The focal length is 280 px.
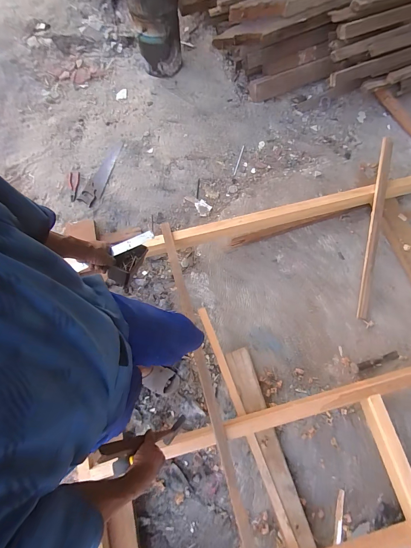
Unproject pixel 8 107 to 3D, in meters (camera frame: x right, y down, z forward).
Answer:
(-1.094, -0.926, 1.539)

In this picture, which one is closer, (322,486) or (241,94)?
(322,486)

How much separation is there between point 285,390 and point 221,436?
40.9cm

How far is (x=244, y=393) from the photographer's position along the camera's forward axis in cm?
123.8

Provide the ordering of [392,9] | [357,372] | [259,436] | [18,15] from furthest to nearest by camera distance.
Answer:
[18,15]
[392,9]
[357,372]
[259,436]

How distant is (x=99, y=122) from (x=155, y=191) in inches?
20.65

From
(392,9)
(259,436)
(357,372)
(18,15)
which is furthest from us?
(18,15)

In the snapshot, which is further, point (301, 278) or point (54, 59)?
point (54, 59)

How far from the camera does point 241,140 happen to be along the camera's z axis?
66.46 inches

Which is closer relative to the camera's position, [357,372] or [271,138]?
[357,372]

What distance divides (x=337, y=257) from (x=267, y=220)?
0.462 m

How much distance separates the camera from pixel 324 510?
1.165 m

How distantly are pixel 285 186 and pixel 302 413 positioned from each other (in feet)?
3.921

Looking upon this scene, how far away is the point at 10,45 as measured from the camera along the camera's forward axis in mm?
1639

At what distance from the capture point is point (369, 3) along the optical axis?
1.460 m

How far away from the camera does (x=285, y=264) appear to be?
4.877ft

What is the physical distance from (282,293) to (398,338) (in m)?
0.588

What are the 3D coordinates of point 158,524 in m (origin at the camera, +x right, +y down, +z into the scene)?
(-0.197, 1.052, 1.160)

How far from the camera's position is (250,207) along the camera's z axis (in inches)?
62.60

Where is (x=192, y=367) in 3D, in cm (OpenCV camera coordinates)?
(-6.3, 45.7, 134.5)

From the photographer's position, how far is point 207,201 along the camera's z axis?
157.6 centimetres

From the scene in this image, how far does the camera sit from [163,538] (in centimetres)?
114.7

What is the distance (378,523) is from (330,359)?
2.165 feet
